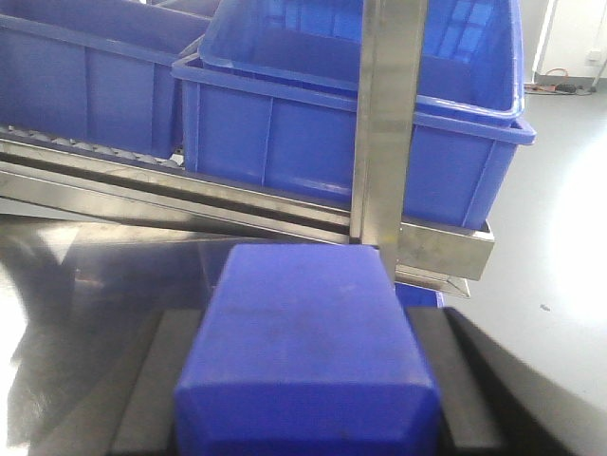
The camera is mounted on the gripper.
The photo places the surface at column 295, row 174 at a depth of 67 cm.
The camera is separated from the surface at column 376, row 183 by 57 cm.
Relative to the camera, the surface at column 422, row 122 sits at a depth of 59 cm.
